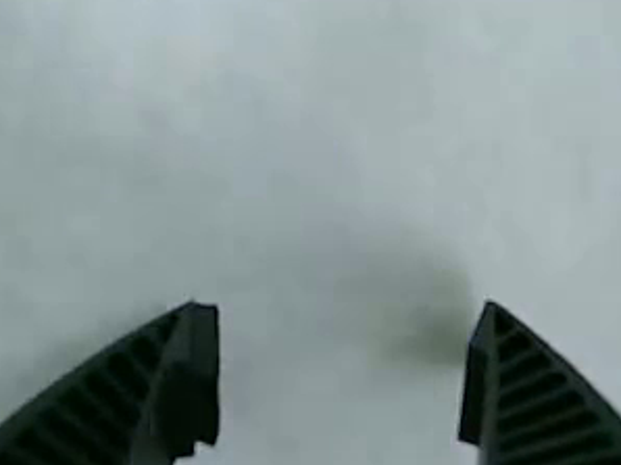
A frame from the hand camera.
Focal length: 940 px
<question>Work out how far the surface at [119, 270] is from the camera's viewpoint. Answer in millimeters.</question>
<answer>Roughly 131 mm.</answer>
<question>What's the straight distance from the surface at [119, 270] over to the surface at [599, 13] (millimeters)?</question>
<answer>Roughly 73 mm.</answer>
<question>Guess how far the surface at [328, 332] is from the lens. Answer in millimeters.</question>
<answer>Roughly 131 mm.</answer>
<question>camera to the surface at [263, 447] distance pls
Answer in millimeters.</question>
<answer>Roughly 134 mm.</answer>
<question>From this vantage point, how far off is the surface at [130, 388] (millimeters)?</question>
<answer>Roughly 115 mm.</answer>
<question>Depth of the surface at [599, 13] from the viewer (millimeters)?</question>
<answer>Roughly 124 mm.</answer>
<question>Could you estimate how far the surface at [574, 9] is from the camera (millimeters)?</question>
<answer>Roughly 124 mm.</answer>
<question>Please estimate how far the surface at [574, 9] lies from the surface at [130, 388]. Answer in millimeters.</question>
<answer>Roughly 75 mm.</answer>
